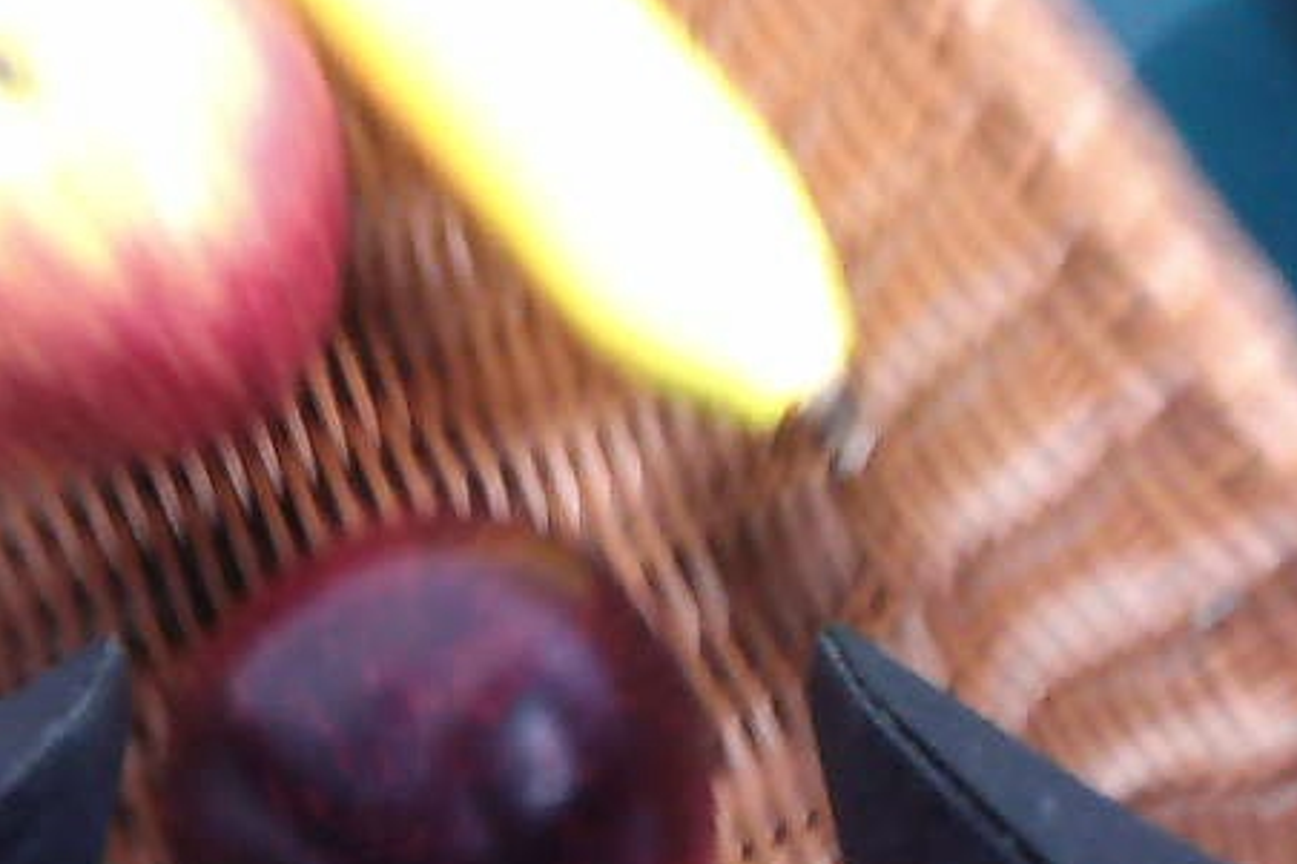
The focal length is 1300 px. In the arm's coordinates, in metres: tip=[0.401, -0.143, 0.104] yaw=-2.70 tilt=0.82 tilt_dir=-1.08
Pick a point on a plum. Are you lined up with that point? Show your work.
Plum: pixel (449, 785)
Spot straight below the gripper: (488, 684)
Gap right in the picture ≈ -0.004 m
Gap up in the picture ≈ -0.009 m
Picture right, in the arm's axes = (cos(yaw), sin(yaw)) = (cos(-2.70), sin(-2.70)) = (-0.904, -0.427)
Picture up, in the arm's axes = (-sin(yaw), cos(yaw)) = (0.427, -0.904)
Move = gap right * picture right + gap up * picture up = -0.004 * (-0.904, -0.427) + (-0.009) * (0.427, -0.904) = (0.000, 0.010) m
Target = tip + move = (0.401, -0.143) + (0.000, 0.010) = (0.401, -0.133) m
Length of the move = sqrt(0.000^2 + 0.010^2) = 0.010 m
Lined up (within 0.02 m)? 0.010 < 0.02, so yes
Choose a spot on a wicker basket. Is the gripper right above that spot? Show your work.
Wicker basket: pixel (1025, 526)
Spot straight below the gripper: (488, 684)
Gap right in the picture ≈ 0.068 m
Gap up in the picture ≈ 0.027 m
Picture right, in the arm's axes = (cos(yaw), sin(yaw)) = (cos(-2.70), sin(-2.70)) = (-0.904, -0.427)
Picture up, in the arm's axes = (-sin(yaw), cos(yaw)) = (0.427, -0.904)
Move = gap right * picture right + gap up * picture up = 0.068 * (-0.904, -0.427) + 0.027 * (0.427, -0.904) = (-0.050, -0.053) m
Target = tip + move = (0.401, -0.143) + (-0.050, -0.053) = (0.351, -0.196) m
Length of the move = sqrt((-0.050)^2 + (-0.053)^2) = 0.073 m
Lined up (within 0.02 m)? 0.073 >= 0.02, so no
